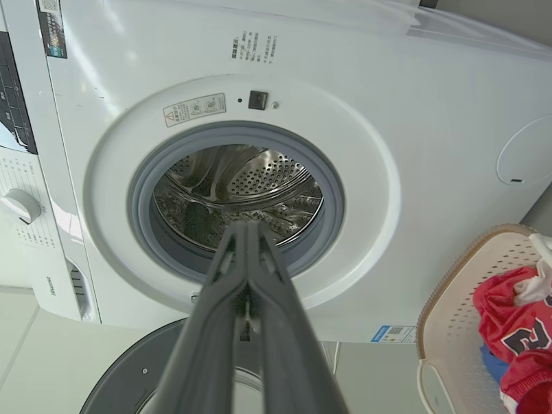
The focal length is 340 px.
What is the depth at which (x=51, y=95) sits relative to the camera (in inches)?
15.10

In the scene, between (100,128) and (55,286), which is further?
(55,286)

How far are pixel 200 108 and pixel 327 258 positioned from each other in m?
0.346

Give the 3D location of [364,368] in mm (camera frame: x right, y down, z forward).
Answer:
(286, 529, 1124)

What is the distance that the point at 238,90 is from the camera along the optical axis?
0.415 meters

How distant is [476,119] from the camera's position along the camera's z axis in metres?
0.455

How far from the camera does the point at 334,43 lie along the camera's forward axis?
37.7cm

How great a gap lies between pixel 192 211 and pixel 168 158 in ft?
1.493

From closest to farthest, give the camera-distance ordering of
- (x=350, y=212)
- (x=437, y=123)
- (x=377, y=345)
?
(x=437, y=123), (x=350, y=212), (x=377, y=345)

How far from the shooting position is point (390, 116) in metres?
0.438

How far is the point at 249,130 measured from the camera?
44.9cm

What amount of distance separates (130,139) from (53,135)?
0.320 ft

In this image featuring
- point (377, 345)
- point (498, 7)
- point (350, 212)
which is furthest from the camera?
point (377, 345)

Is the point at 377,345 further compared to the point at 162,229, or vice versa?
the point at 377,345

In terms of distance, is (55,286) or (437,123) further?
(55,286)

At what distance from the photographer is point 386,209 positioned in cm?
55.1

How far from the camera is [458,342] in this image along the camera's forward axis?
0.608m

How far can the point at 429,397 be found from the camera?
21.47 inches

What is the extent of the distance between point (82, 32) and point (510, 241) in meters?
0.601

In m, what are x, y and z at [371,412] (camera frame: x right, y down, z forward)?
(0.290, 0.630, 1.045)

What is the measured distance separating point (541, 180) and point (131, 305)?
72.8cm

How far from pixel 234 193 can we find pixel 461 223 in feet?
1.924

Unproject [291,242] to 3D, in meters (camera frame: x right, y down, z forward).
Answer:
(0.029, 0.072, 0.686)
